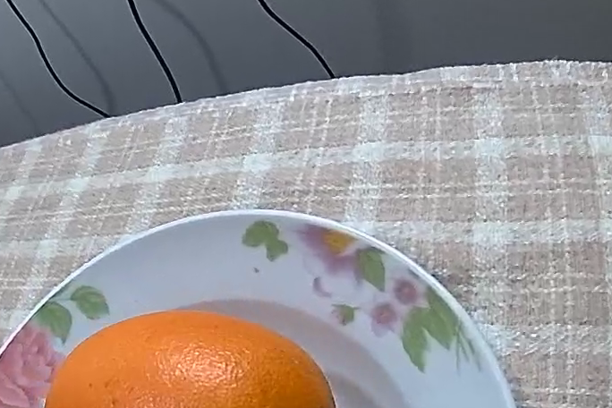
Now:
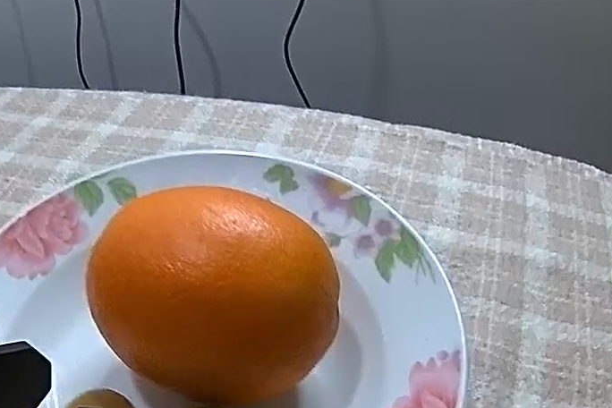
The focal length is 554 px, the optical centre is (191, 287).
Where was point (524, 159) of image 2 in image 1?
[574, 81]
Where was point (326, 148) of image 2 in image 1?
[326, 140]
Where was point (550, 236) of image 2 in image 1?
out of view
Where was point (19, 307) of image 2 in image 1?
out of view
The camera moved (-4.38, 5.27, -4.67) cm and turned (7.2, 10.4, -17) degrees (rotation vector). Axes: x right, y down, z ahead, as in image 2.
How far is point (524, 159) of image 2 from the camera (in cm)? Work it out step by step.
In image 1: (574, 81)
Lens distortion: too large to triangulate
Depth by eye ≈ 25.5 cm
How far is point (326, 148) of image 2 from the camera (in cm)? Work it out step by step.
In image 1: (326, 140)
Lens distortion: too large to triangulate
Depth by eye ≈ 27.6 cm
